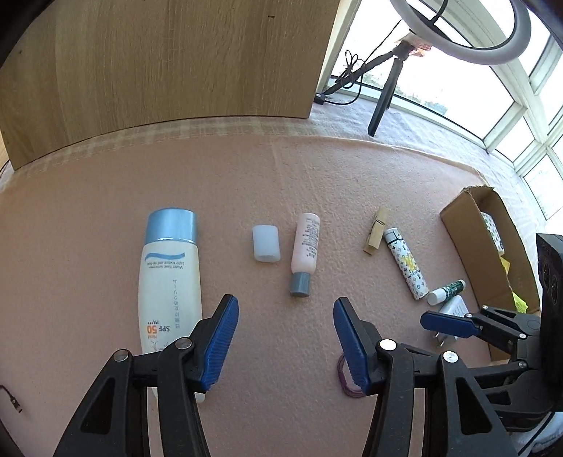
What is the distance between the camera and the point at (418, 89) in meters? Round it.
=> 0.45
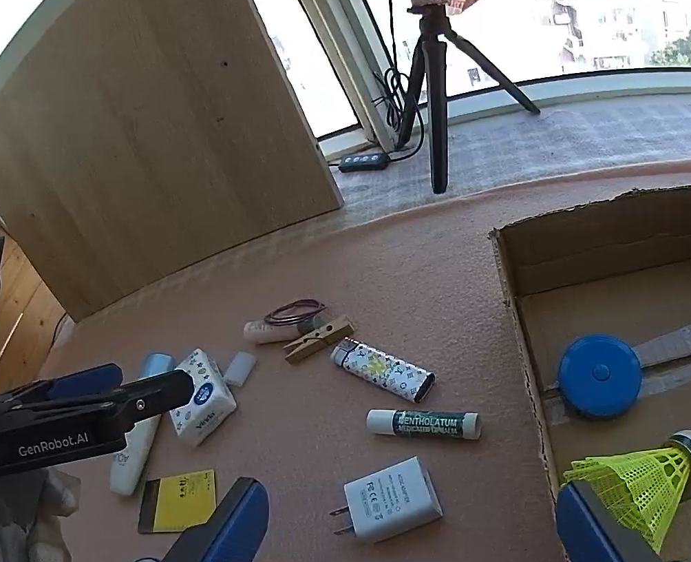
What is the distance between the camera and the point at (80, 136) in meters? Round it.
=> 0.47
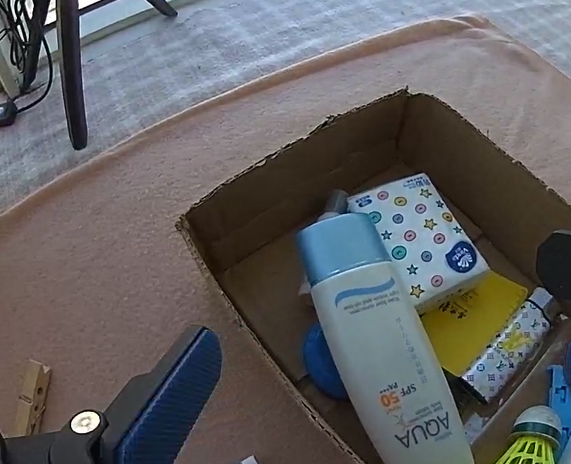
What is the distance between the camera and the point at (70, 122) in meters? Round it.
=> 0.31
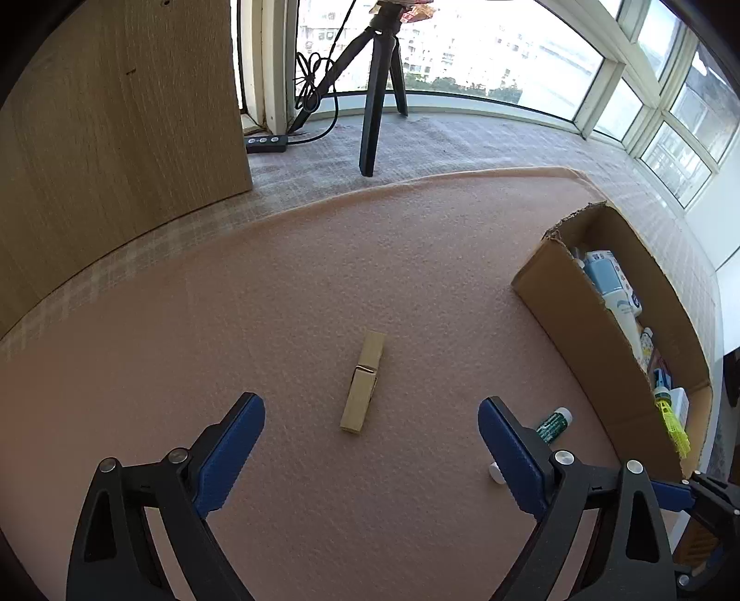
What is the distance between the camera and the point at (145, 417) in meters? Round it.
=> 0.13
